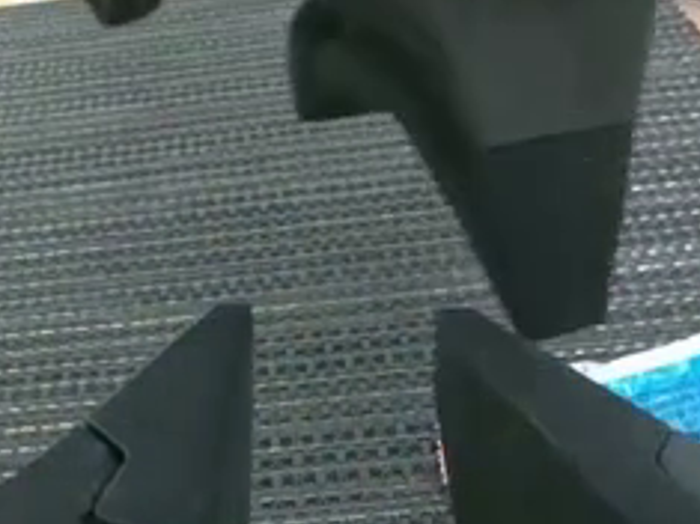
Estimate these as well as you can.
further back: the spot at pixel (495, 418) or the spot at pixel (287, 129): The spot at pixel (287, 129)
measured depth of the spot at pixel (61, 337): 28.3 centimeters
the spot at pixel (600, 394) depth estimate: 8.6 centimeters
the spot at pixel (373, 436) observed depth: 25.1 centimeters
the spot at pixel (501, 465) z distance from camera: 8.8 centimeters
